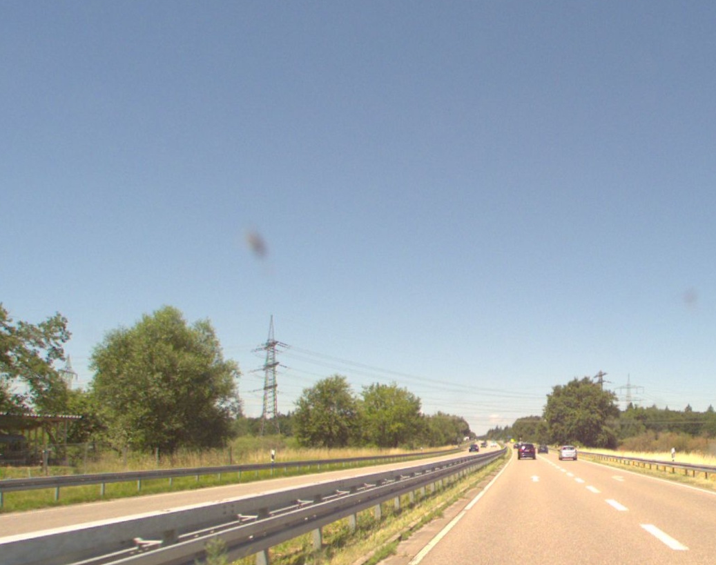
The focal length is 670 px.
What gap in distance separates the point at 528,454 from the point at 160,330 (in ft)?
119

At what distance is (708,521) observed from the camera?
11142 millimetres

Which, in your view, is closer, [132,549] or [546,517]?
[132,549]

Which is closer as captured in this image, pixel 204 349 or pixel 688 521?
pixel 688 521

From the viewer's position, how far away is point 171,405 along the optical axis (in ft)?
167

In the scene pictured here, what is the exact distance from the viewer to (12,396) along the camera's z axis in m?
47.4

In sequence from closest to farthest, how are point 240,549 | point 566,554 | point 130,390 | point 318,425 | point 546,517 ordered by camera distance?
point 240,549, point 566,554, point 546,517, point 130,390, point 318,425

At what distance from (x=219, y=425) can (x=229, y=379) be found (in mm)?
3452

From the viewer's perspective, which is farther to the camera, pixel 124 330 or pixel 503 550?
pixel 124 330

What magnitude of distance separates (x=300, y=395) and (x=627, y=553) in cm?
7393

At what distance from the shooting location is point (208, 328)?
52857 millimetres

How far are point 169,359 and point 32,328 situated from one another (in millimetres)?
7727

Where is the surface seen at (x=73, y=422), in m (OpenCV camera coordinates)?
(-23.77, 12.48, 64.82)

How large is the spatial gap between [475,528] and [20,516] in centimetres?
1112

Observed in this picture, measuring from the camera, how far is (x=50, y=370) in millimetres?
45534

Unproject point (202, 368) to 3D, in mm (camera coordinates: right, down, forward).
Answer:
(-9871, 5861, 48563)

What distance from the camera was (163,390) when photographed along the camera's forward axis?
1889 inches

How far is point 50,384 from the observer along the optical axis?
4498 cm

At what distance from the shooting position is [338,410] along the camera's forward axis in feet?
261

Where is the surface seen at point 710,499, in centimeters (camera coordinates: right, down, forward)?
(940, 554, 1583)

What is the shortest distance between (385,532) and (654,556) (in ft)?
14.3

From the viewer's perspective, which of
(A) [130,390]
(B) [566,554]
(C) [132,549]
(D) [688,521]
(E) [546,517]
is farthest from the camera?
(A) [130,390]

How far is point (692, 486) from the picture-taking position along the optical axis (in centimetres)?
2156
